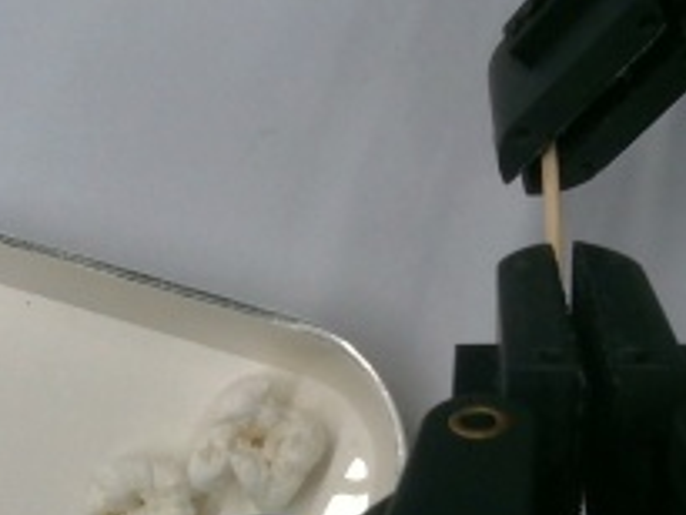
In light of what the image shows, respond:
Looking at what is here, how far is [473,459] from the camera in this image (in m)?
0.06

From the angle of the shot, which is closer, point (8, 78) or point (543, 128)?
point (543, 128)

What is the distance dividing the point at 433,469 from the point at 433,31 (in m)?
0.15

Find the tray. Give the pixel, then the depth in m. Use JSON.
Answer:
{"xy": [286, 342], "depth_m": 0.154}

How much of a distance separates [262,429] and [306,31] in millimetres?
105

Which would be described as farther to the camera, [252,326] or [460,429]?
[252,326]

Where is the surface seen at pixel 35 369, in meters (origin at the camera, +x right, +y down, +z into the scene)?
(-0.067, 0.025, 0.178)

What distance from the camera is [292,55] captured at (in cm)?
19.5

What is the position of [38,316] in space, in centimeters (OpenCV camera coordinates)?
(-6.8, 1.3, 18.2)

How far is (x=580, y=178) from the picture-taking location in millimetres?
130

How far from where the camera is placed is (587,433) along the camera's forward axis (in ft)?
0.25

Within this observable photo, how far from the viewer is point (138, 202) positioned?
19.0cm

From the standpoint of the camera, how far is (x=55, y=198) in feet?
0.65

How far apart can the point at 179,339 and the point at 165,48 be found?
0.08 metres

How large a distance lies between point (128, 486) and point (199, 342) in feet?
0.11

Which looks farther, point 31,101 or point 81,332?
point 31,101

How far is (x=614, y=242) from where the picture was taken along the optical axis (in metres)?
0.16

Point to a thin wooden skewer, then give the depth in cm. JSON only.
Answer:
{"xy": [550, 188], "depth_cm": 12.9}

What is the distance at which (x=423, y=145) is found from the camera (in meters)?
0.18
